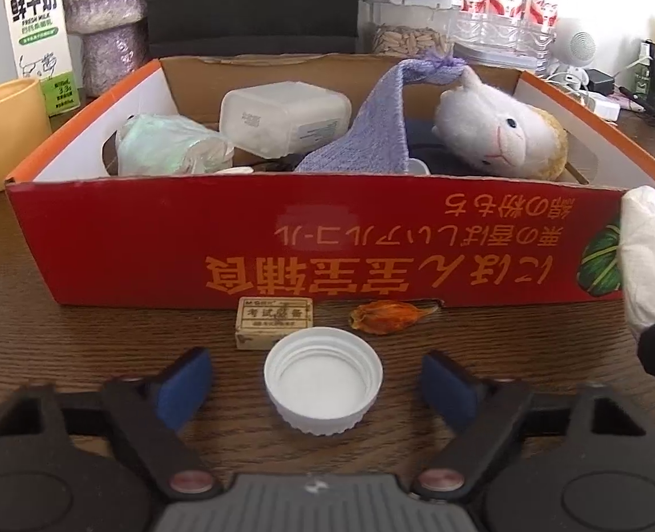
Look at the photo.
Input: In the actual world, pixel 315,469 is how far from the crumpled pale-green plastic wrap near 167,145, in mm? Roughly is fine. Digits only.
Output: 179
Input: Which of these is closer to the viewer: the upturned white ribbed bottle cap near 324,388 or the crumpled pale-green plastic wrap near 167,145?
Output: upturned white ribbed bottle cap
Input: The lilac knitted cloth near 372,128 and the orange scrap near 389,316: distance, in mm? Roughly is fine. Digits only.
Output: 98
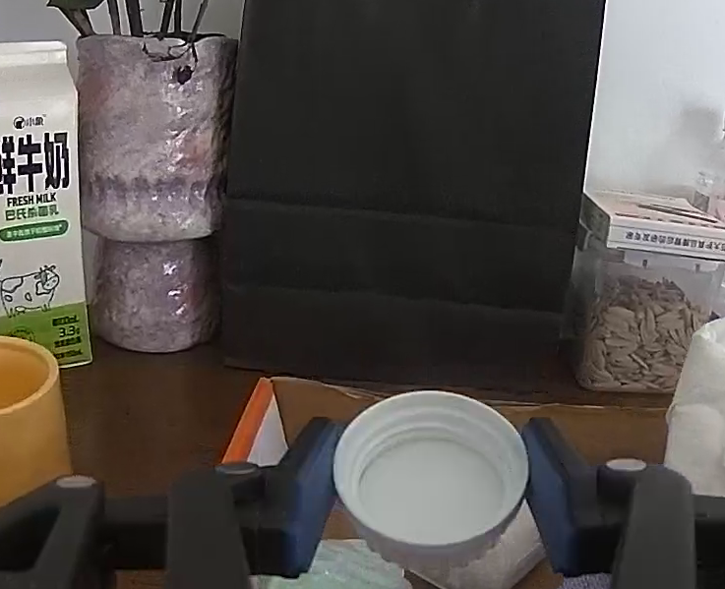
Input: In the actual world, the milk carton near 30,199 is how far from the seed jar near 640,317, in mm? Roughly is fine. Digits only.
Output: 449
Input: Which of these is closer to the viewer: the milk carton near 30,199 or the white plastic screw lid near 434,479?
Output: white plastic screw lid
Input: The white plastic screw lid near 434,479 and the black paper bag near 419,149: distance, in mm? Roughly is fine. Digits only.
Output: 389
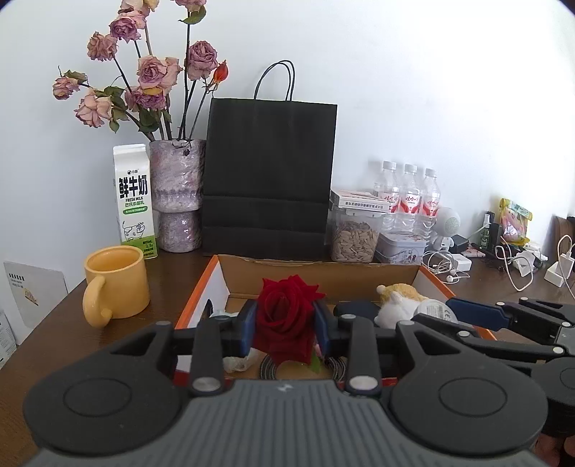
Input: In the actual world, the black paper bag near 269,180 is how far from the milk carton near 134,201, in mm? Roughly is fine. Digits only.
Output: 269
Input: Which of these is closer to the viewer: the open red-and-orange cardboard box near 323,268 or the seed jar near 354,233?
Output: open red-and-orange cardboard box
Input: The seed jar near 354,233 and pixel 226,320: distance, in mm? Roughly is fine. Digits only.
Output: 482
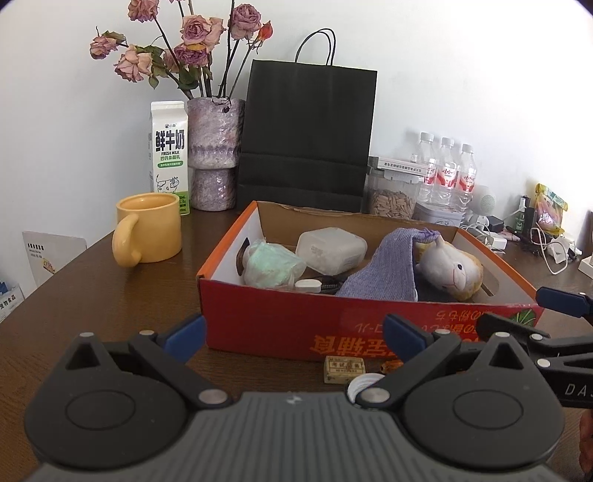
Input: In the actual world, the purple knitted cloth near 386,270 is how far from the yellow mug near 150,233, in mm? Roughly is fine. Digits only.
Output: 289
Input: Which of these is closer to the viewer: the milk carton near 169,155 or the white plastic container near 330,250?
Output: white plastic container
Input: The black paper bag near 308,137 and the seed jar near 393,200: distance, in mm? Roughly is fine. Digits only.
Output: 215
